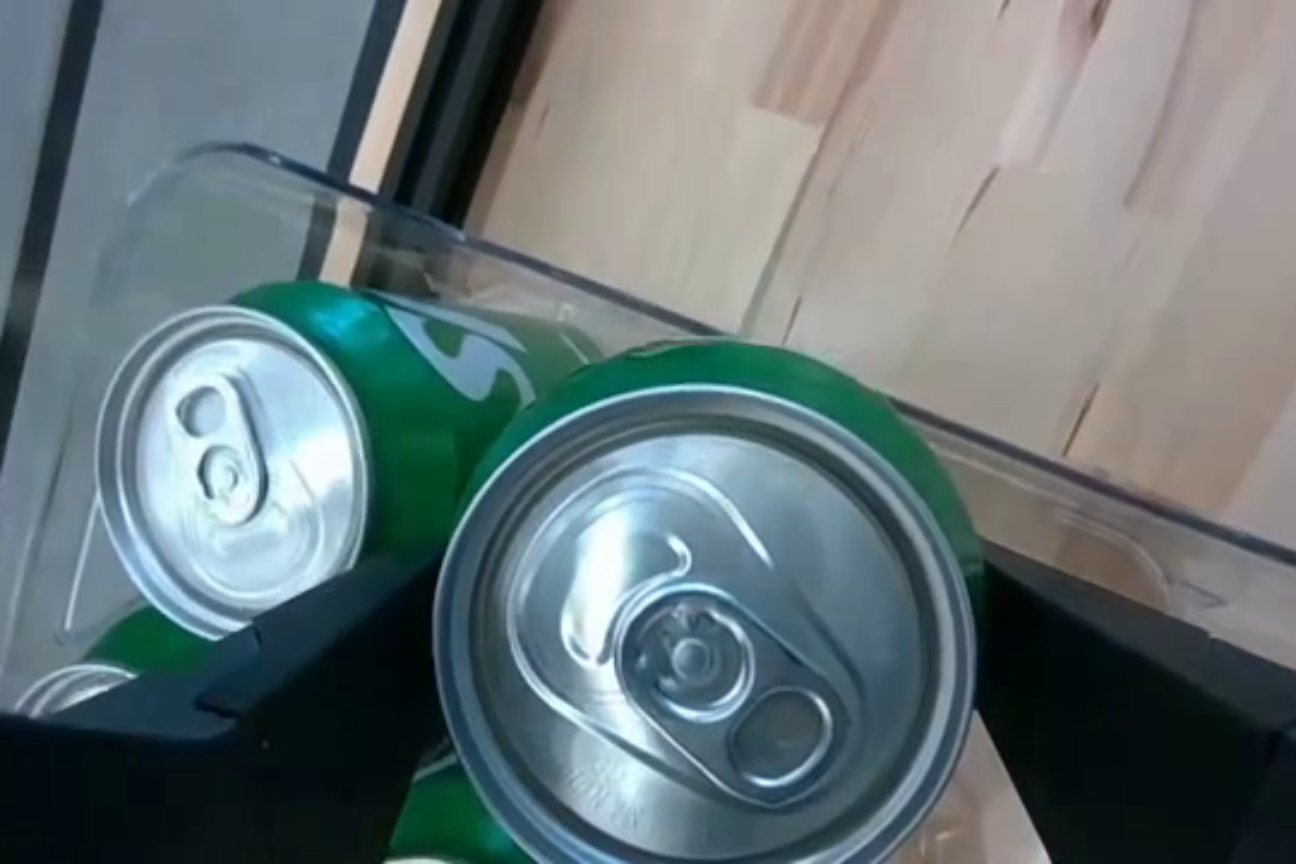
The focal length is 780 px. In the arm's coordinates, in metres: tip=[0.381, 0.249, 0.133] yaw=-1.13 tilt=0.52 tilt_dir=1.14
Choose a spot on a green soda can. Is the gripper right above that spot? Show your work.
Green soda can: at (699, 634)
Going straight down, the gripper lands at: (705, 574)
Gap right in the image ≈ 0.006 m
Gap up in the image ≈ -0.003 m
Image right, in the arm's axes = (cos(yaw), sin(yaw)) = (cos(-1.13), sin(-1.13)) = (0.427, -0.904)
Image up, in the arm's axes = (-sin(yaw), cos(yaw)) = (0.904, 0.427)
Move = gap right × image right + gap up × image up = 0.006 × (0.427, -0.904) + (-0.003) × (0.904, 0.427) = (0.000, -0.007) m
New position = tip + move = (0.381, 0.249) + (0.000, -0.007) = (0.381, 0.242) m
Length of the move = √(0.000² + (-0.007)²) = 0.007 m
Lined up (within 0.02 m)? 0.007 < 0.02, so yes
